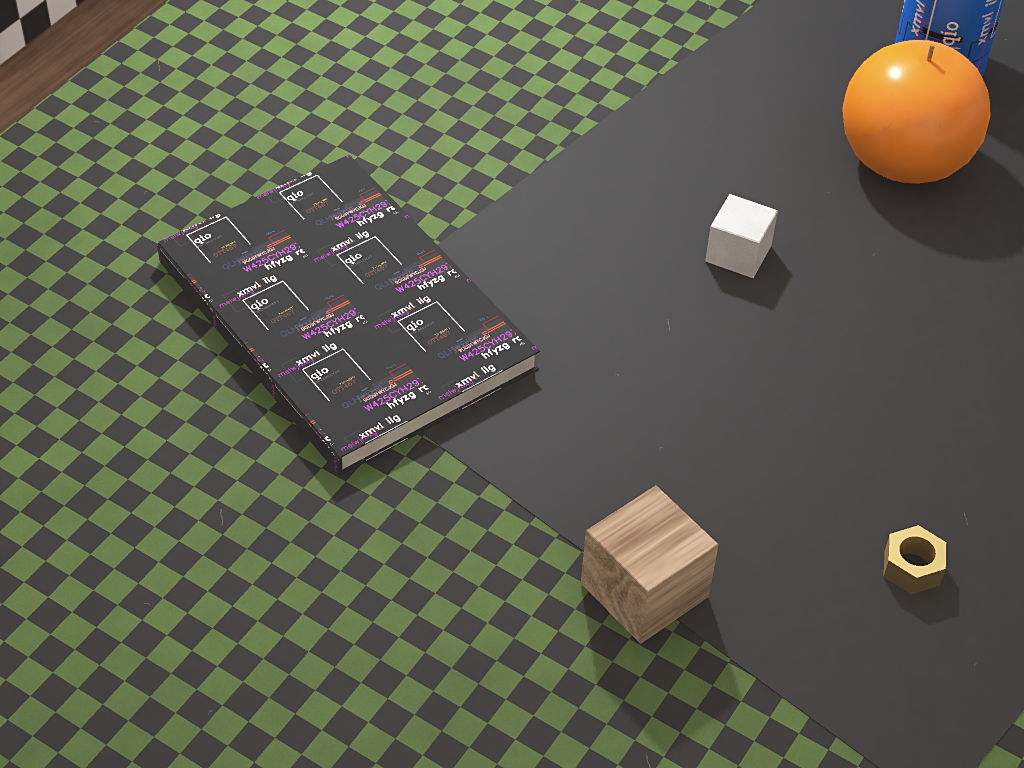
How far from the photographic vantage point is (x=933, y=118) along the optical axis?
3.276ft

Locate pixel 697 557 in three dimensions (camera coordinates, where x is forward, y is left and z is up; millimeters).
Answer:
(835, -80, -75)

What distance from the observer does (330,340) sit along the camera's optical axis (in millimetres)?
946

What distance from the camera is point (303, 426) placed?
0.921 m

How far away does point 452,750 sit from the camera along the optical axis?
2.680 ft

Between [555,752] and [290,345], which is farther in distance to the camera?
[290,345]

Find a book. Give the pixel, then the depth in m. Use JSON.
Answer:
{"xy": [347, 312], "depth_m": 0.959}

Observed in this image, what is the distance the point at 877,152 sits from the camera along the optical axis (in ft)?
3.338

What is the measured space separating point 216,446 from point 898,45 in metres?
0.418

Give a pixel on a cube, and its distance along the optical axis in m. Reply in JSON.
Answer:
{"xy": [648, 563], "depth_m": 0.832}

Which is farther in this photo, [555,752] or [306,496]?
[306,496]

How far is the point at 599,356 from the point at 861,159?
194 mm

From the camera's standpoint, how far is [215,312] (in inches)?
37.69

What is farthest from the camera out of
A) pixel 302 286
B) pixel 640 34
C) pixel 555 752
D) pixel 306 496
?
pixel 640 34

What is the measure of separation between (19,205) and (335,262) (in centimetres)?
17.9

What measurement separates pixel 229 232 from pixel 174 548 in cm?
19.0

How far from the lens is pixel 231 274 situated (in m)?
0.973

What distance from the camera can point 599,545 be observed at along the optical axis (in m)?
0.839

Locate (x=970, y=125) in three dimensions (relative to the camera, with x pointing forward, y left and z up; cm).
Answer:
(100.7, -23.9, 13.5)
